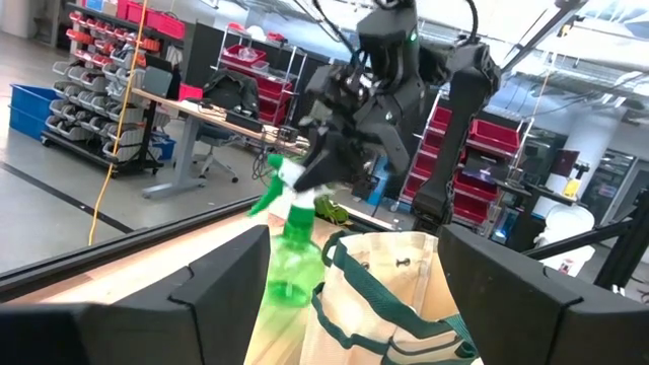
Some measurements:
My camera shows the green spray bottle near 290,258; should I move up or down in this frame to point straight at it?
down
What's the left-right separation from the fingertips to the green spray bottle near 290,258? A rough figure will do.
left by 5 cm
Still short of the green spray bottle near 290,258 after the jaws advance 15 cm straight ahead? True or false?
true
